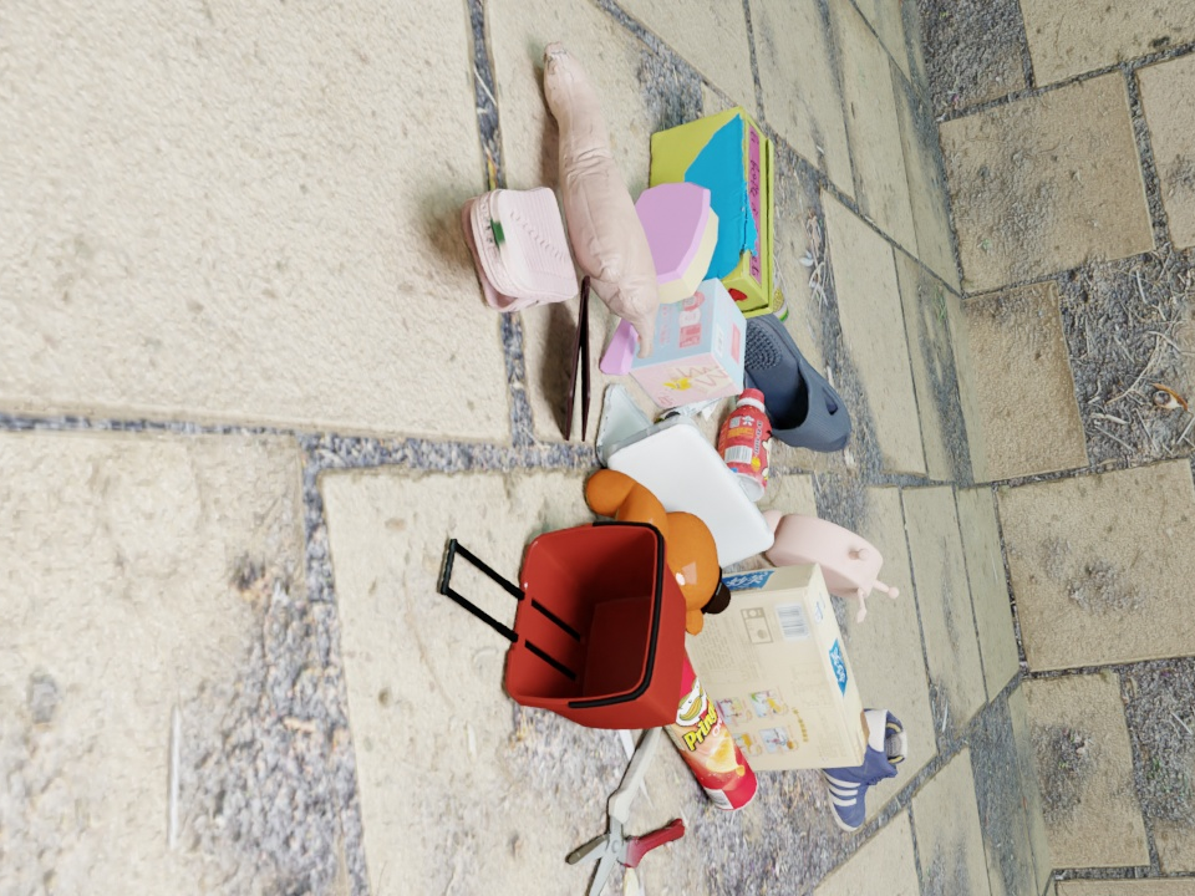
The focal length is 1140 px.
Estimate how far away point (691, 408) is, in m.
1.204
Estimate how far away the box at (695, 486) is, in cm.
109.5
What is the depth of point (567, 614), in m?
0.796
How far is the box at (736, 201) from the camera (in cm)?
123.1
